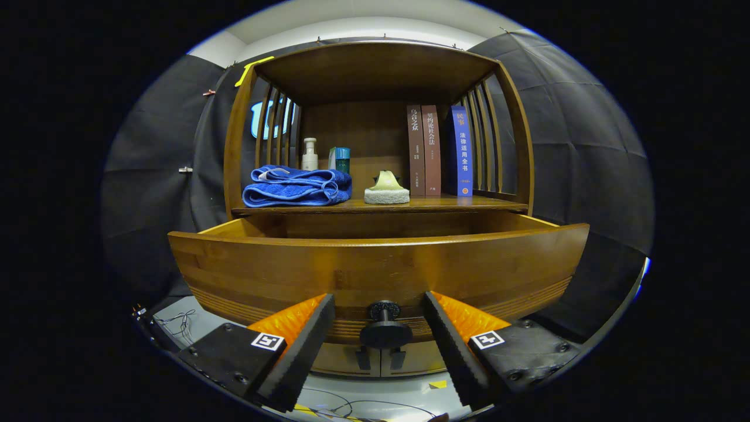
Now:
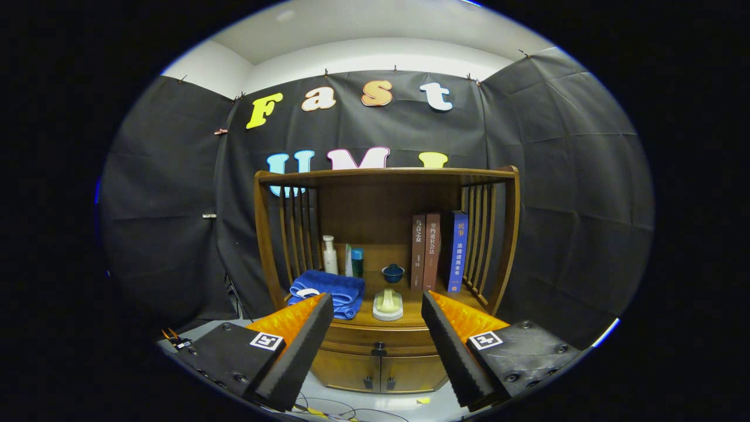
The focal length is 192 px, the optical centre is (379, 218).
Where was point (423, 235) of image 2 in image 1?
[420, 124]
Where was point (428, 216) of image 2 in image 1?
[423, 107]
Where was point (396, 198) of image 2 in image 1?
[386, 110]
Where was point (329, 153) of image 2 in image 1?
hidden
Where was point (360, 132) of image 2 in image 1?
hidden
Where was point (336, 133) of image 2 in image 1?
hidden
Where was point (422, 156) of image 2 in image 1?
hidden
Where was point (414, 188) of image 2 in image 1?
[404, 102]
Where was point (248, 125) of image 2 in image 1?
[236, 84]
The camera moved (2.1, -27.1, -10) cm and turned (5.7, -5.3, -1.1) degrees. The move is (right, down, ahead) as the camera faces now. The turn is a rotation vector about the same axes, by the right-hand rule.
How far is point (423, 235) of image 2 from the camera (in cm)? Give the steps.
In image 1: (420, 124)
Lens distortion: too large to triangulate
Depth ≈ 52.0 cm
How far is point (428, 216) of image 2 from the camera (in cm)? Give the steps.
In image 1: (423, 107)
Lens distortion: too large to triangulate
Depth ≈ 51.2 cm
